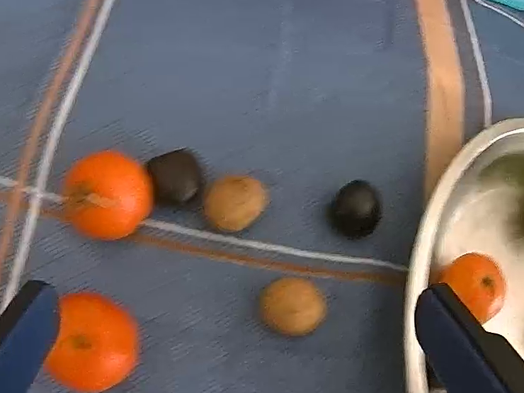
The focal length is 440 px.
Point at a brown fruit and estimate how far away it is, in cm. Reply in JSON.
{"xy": [292, 305], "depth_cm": 16.8}
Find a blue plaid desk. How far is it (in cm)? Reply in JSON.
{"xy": [226, 27], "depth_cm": 23.7}
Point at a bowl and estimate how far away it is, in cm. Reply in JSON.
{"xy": [432, 212], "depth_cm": 18.1}
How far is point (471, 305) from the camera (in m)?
0.175
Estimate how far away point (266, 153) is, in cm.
21.3
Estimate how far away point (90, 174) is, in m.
0.167
